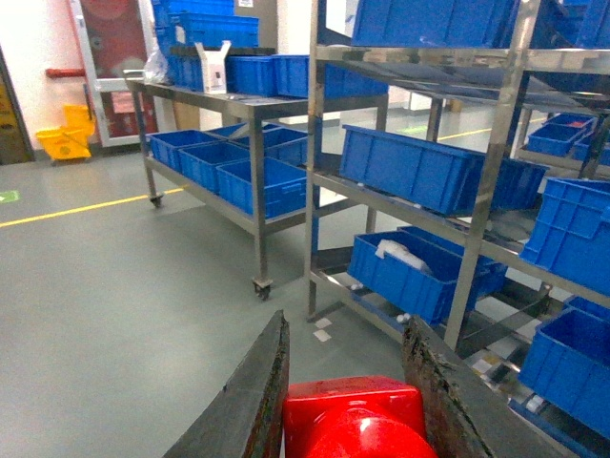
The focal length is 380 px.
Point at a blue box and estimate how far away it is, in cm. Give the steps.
Pixel: (568, 243)
Endpoints: (565, 277), (569, 179)
Apparent size = sqrt((569 - 565)^2 + (277 - 179)^2) = 98 px
Actual size ≈ 17.8 cm
Distance from the camera = focal length * actual size / apparent size = 380 * 17.8 / 98 = 69.0 cm
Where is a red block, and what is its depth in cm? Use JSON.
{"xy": [356, 417], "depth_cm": 7.5}
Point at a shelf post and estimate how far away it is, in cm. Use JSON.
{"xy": [511, 97], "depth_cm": 79.5}
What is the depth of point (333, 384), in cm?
8.8
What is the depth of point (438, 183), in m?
1.050
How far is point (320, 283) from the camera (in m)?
1.507
